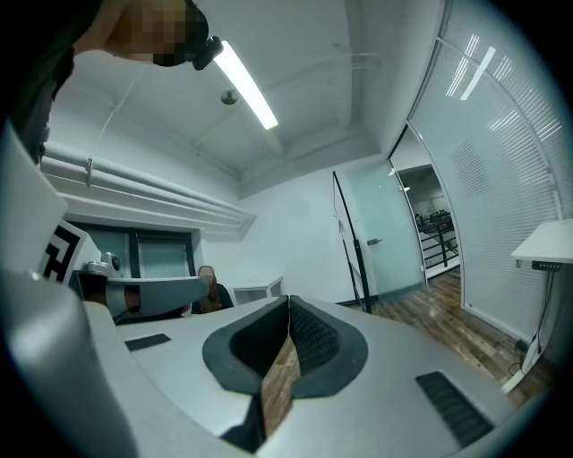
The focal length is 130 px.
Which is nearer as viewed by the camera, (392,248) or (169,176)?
(169,176)

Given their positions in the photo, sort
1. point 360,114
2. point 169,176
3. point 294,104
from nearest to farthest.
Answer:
point 169,176 → point 294,104 → point 360,114

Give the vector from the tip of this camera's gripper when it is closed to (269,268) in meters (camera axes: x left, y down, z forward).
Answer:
(0.365, 0.740, 2.500)

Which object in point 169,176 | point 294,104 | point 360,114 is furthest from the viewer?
point 360,114

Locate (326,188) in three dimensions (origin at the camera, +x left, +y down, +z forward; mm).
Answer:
(-711, -752, 2386)

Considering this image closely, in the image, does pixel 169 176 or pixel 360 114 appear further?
pixel 360 114

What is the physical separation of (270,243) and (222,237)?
36.79 inches

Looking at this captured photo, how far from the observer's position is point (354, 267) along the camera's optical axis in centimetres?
209.1

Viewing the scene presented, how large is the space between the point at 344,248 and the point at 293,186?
4.974 feet

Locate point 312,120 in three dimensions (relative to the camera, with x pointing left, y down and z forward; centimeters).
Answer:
(-50.8, -220.6, 228.3)

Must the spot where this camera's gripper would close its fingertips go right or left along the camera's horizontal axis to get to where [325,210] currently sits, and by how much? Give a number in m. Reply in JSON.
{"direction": "right", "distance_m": 0.678}

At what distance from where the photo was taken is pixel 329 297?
2.205 meters

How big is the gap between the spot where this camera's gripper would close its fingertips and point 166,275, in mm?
2312

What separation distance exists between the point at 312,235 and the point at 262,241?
1.017 meters

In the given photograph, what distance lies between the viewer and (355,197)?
2.176 metres

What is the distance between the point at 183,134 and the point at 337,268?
354.7 cm

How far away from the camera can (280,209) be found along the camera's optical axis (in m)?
2.651

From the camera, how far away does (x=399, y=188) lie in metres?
1.906

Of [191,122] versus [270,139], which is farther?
[270,139]

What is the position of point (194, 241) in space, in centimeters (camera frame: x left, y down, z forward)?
(152.8, 19.9, 196.2)

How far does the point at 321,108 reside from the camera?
2.039m

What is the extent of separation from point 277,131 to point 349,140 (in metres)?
1.487

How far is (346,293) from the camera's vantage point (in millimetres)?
2104

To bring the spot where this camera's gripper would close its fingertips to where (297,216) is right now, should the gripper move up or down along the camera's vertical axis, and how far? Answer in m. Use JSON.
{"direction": "up", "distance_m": 0.279}

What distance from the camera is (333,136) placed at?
248.8 cm

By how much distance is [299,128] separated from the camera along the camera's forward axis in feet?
7.993

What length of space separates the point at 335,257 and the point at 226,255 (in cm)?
195.7
